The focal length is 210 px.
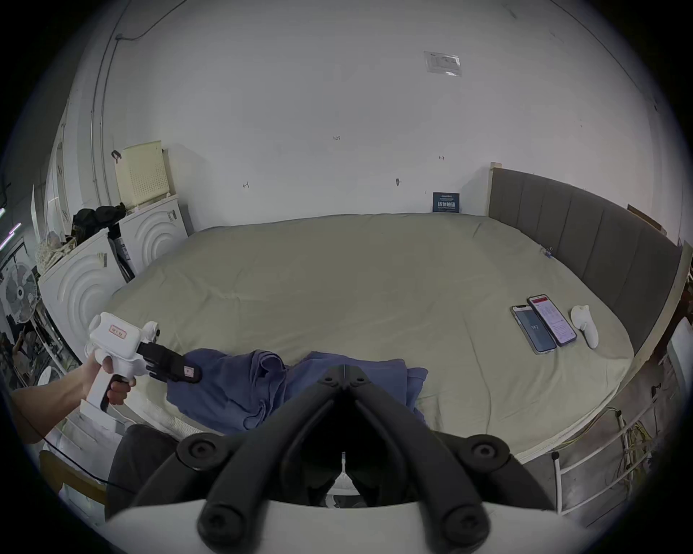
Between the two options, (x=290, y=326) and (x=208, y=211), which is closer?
(x=290, y=326)

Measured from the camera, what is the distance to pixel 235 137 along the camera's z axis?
1011mm

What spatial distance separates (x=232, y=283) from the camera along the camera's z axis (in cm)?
57.6

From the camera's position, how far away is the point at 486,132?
85.1 centimetres

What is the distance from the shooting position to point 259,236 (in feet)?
3.143

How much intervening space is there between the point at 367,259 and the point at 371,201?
67.5 centimetres

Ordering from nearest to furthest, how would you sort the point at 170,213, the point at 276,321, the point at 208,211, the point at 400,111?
the point at 276,321, the point at 400,111, the point at 170,213, the point at 208,211

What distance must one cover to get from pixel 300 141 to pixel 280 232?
58.5 cm

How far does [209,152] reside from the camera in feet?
3.483

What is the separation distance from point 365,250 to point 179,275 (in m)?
0.763

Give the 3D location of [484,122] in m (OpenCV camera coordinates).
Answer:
(0.840, -0.944, 0.818)

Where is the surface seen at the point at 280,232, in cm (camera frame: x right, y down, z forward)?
(-33.2, -22.9, 98.4)

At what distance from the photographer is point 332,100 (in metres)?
0.883

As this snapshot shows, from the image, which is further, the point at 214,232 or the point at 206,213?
the point at 206,213

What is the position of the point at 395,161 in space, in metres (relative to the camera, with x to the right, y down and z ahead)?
(0.283, -0.671, 1.047)

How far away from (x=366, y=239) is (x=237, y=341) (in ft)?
1.937

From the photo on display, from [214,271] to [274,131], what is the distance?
93.1cm

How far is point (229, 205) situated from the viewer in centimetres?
126.7

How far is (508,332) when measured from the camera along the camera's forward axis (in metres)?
0.336

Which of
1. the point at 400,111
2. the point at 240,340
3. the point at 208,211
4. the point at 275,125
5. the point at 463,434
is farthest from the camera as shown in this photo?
the point at 208,211

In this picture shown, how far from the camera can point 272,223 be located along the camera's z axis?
3.883 ft

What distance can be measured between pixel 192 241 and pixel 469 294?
144.3 cm
